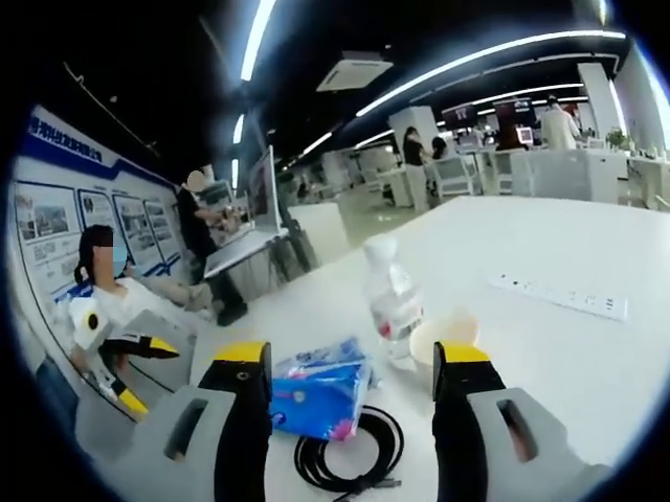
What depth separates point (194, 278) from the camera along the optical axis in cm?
344.1

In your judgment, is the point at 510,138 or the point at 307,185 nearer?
the point at 510,138

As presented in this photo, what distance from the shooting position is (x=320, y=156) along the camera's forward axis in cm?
496.6

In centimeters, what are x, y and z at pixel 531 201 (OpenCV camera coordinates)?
(71.0, -16.4, 63.2)

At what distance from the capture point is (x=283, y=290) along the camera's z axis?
0.609 metres

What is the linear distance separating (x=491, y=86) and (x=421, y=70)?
2.016 meters

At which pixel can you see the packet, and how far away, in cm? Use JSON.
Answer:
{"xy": [319, 392], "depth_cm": 20.1}

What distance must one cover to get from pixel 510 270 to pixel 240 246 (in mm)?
729

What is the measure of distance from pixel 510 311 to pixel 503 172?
241.7 centimetres

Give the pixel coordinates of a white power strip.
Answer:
[560,296]

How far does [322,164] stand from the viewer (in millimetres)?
5014

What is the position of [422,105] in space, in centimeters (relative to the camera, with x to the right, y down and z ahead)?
(183.6, -344.0, 450.2)

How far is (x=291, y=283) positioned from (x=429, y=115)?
18.062 feet

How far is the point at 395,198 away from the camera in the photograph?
4.531 metres

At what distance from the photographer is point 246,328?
17.94 inches

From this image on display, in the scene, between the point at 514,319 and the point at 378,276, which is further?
the point at 514,319

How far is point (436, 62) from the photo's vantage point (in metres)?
2.689

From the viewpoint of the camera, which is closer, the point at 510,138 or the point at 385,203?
the point at 510,138

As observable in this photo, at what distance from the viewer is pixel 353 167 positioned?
518.2 cm
